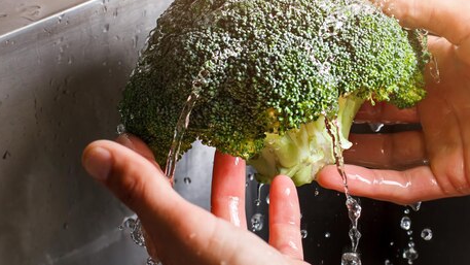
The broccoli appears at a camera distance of 637 mm.
